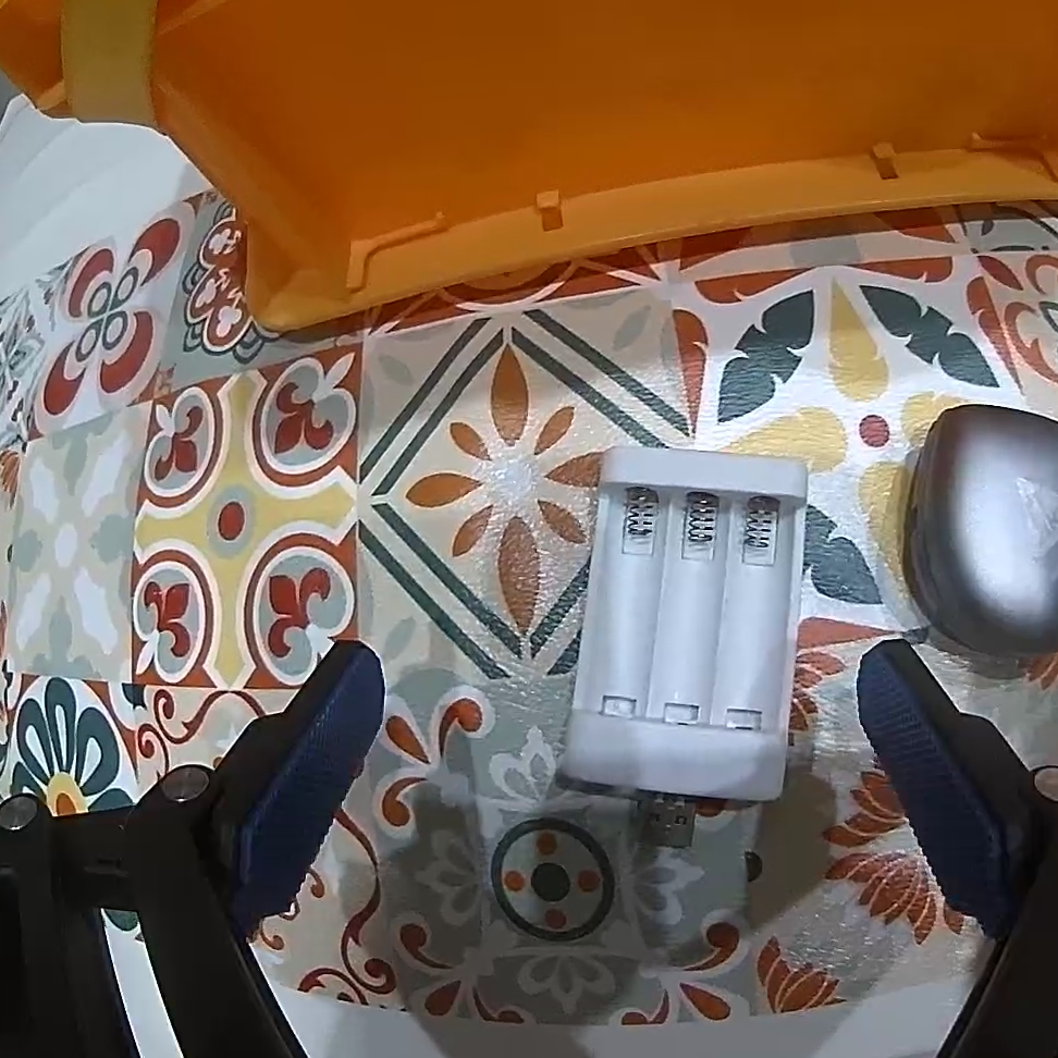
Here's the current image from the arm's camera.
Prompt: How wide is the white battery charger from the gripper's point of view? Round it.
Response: around 5 centimetres

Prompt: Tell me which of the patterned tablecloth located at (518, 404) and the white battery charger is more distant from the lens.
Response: the patterned tablecloth

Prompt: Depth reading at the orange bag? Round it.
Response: around 11 centimetres

